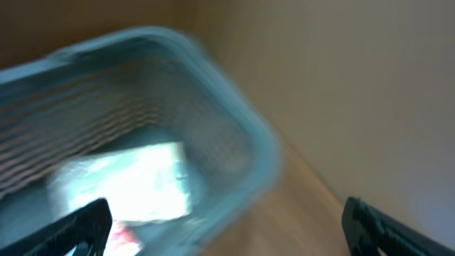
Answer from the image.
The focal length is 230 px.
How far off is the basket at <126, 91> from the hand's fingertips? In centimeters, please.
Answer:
approx. 37.2 centimeters
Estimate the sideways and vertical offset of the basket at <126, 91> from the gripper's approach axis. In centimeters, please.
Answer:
left by 17.9 centimeters, down by 4.8 centimeters
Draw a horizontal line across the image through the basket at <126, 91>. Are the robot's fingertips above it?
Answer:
no
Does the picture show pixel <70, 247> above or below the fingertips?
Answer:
below
